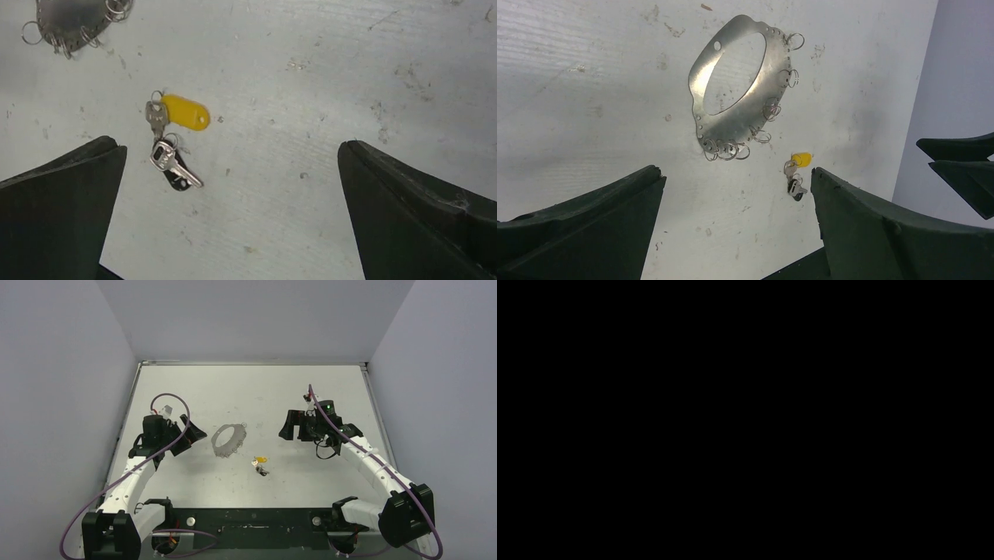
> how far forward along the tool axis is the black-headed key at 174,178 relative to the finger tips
Approx. 8 cm.
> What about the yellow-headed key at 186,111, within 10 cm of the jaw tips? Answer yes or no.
No.
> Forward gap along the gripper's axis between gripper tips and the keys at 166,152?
Approx. 9 cm.
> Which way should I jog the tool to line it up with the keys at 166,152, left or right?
Left.
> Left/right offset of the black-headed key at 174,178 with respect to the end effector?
Left: 5 cm.
